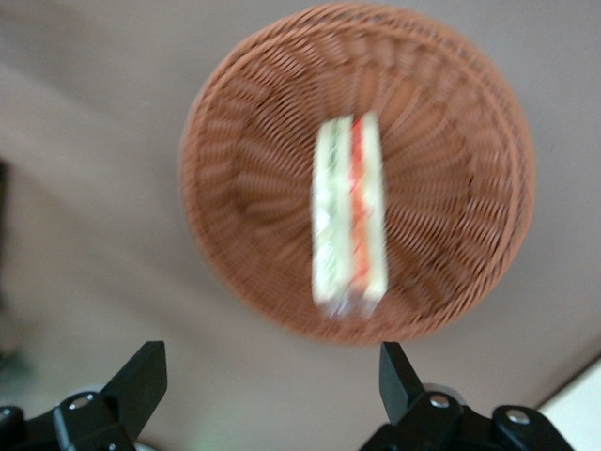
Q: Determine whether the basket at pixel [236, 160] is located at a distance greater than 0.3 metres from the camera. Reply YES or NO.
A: YES.
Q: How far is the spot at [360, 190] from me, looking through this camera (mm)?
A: 279
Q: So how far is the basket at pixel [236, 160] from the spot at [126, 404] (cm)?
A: 27.0
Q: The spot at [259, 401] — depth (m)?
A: 0.496
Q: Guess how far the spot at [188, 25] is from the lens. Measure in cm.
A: 33.2
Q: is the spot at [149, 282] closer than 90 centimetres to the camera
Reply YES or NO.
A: YES.
